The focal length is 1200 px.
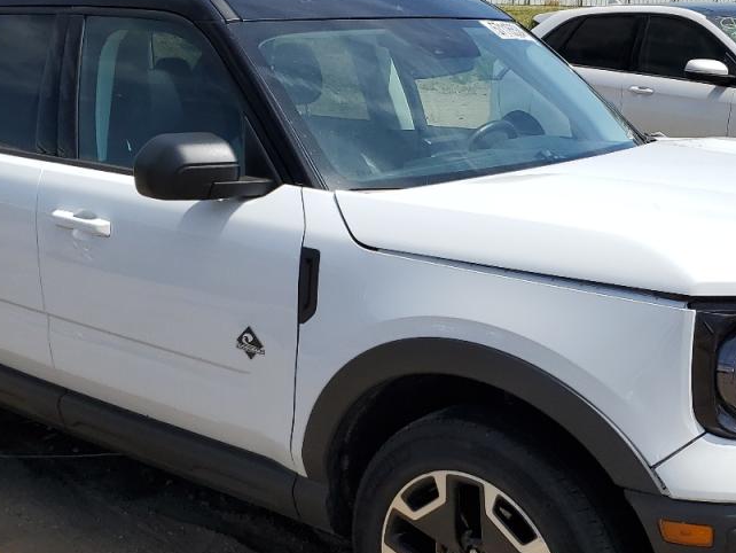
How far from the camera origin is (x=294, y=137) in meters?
3.45

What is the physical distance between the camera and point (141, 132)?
12.8 feet

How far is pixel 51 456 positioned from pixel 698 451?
3349 millimetres

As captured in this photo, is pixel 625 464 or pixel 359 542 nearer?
pixel 625 464

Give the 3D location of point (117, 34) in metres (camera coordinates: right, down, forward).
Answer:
(-0.83, -0.80, 4.03)

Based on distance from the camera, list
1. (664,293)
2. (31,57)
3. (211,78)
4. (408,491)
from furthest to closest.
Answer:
(31,57), (211,78), (408,491), (664,293)

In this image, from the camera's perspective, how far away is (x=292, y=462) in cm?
344

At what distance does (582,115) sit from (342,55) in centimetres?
93

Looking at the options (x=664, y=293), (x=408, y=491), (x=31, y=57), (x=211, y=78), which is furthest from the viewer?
(x=31, y=57)

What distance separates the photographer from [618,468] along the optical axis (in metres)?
2.70

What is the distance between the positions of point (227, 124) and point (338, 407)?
0.96 m

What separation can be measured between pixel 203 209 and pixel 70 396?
105 cm

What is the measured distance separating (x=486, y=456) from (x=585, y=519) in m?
0.29

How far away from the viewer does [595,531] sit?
2.77 meters

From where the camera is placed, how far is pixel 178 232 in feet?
11.8

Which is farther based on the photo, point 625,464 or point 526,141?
point 526,141

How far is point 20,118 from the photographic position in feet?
14.3

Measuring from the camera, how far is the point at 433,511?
3076 millimetres

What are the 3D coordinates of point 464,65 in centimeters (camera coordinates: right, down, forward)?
(33, -71, 407)

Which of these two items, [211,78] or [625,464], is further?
[211,78]

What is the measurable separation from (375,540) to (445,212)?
909 mm

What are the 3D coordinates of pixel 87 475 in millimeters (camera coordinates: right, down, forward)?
(-1160, 824, 4975)

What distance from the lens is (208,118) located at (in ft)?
12.1
